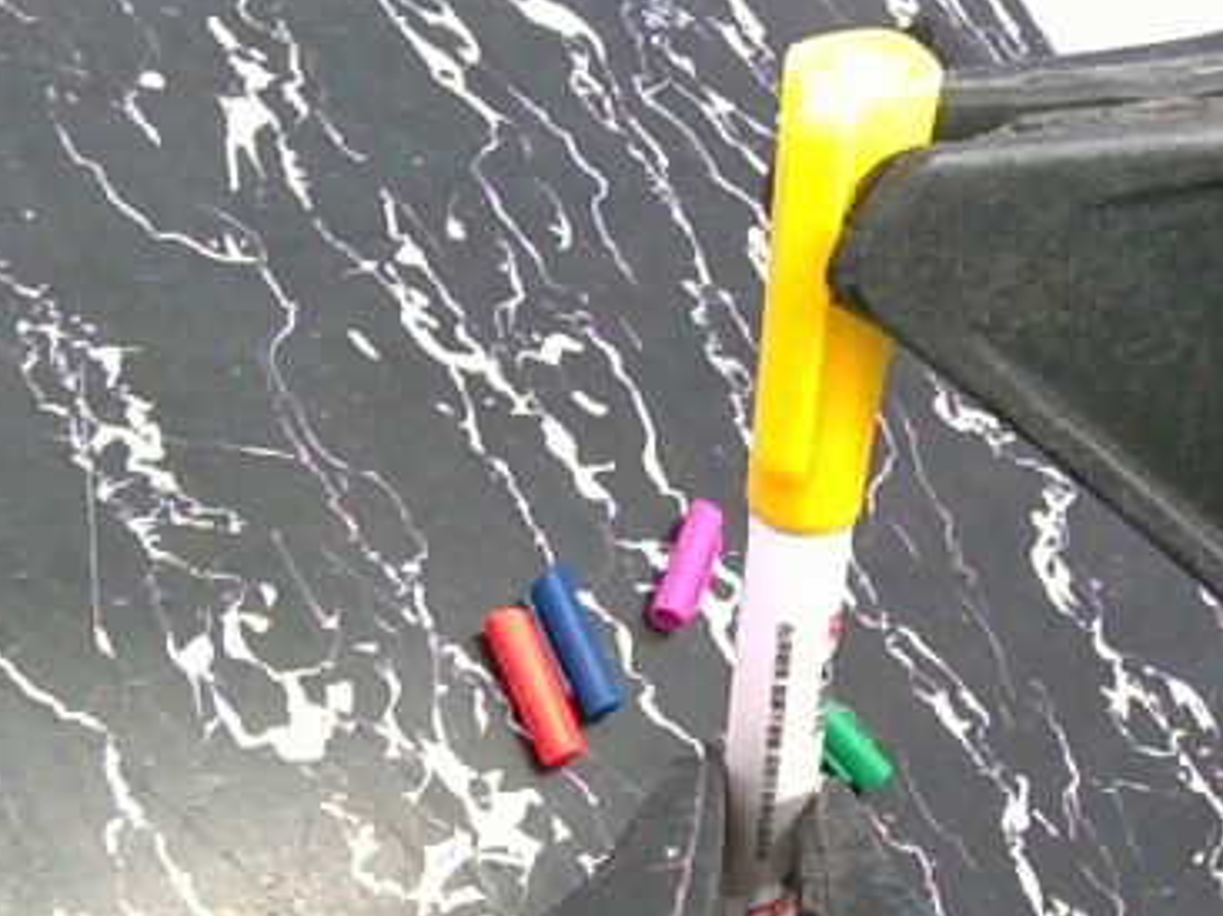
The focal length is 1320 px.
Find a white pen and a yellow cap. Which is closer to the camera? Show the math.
White pen: pixel (770, 633), depth ≈ 12.7 cm
Yellow cap: pixel (813, 255), depth ≈ 10.6 cm
Depths: 10.6 < 12.7
Closer to the camera: yellow cap
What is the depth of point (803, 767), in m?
0.136
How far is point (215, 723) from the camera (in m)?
0.298
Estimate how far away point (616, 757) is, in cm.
35.3
